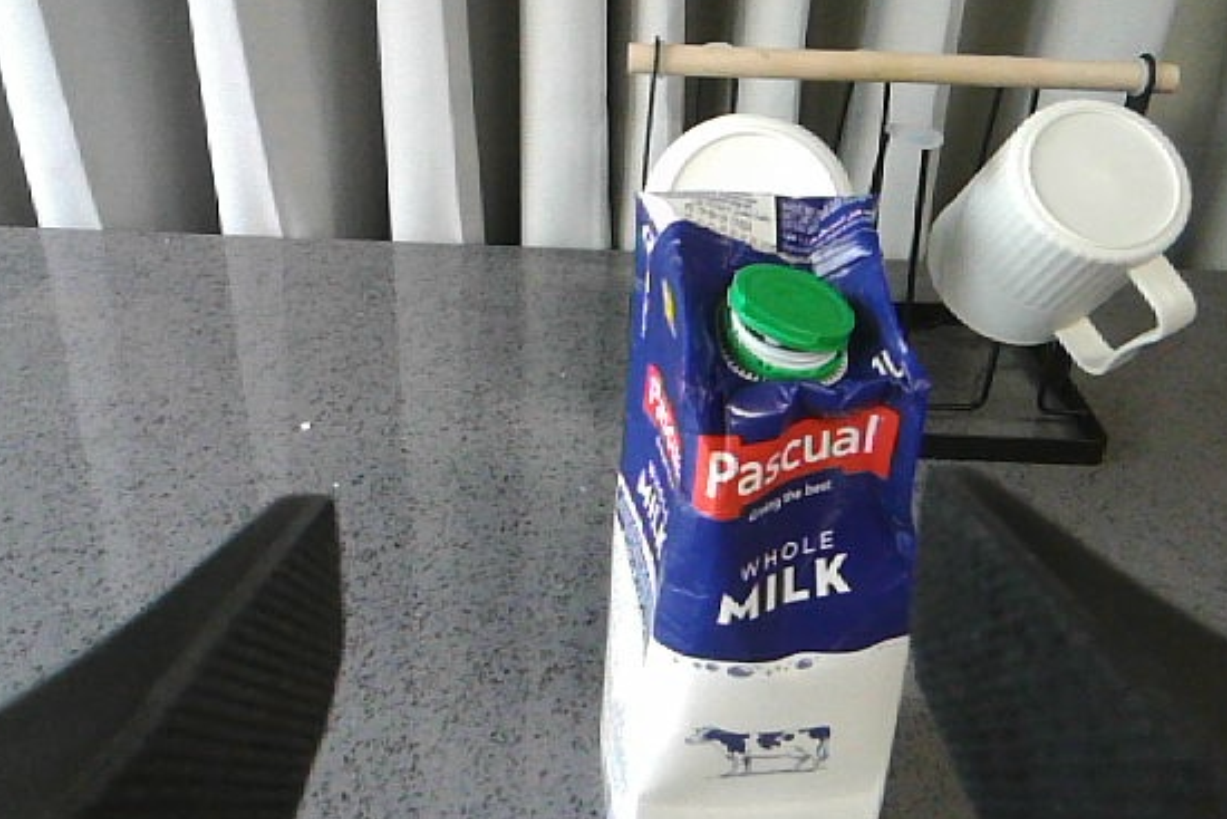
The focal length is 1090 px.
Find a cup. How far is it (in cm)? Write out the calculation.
Location: (1074, 215)
Endpoints: (999, 340), (1174, 147)
Apparent size = √((1174 - 999)² + (340 - 147)²) = 261 px
Actual size ≈ 11.4 cm
Distance = focal length × actual size / apparent size = 1090 × 11.4 / 261 = 47.6 cm
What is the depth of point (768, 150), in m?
0.43
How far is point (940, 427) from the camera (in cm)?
52.5
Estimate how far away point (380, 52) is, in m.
0.65
